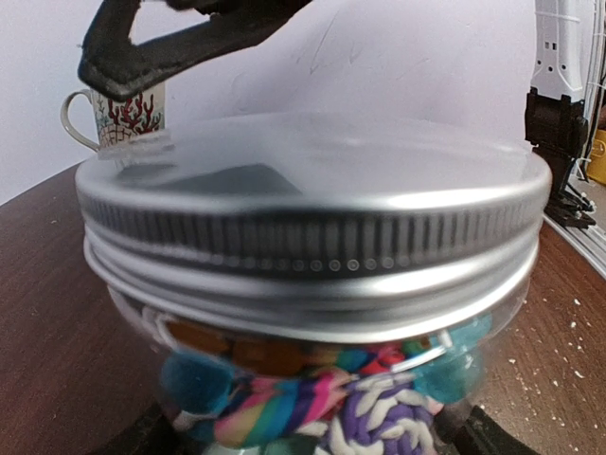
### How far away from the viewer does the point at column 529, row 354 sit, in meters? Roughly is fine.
Estimated at 0.14 m.

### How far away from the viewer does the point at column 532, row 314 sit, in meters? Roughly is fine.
Estimated at 0.17 m.

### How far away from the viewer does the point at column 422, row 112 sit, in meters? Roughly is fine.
Estimated at 0.55 m.

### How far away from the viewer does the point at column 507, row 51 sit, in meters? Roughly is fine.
Estimated at 0.47 m.

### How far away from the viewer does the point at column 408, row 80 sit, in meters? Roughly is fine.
Estimated at 0.52 m.

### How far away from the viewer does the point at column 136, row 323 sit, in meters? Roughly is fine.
Estimated at 0.16 m.

